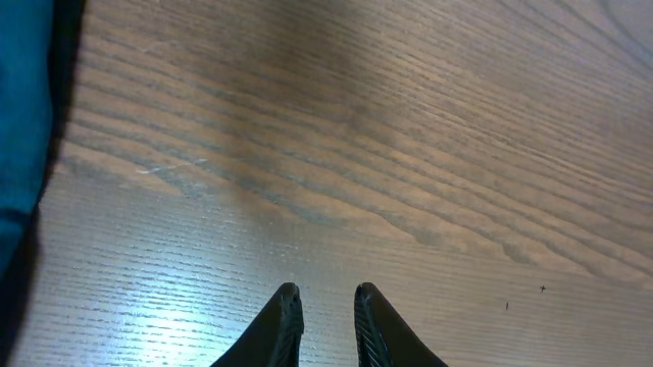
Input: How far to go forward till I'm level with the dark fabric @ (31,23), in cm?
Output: 9.9
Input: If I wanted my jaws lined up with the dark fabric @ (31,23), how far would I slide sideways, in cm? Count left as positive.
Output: +13.8
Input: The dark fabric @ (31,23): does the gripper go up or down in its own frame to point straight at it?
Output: up
